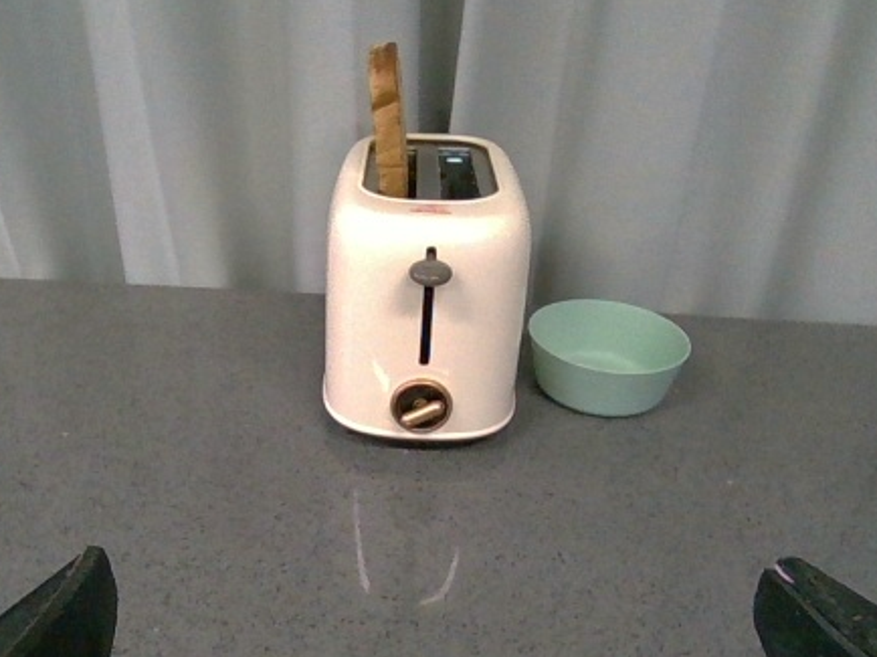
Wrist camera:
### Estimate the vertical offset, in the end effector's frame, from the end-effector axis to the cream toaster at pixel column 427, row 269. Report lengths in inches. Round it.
4 in down

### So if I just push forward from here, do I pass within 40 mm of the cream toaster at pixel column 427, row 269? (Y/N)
N

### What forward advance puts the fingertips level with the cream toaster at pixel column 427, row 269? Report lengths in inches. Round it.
around 14 in

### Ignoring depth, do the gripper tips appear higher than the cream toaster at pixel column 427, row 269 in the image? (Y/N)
N

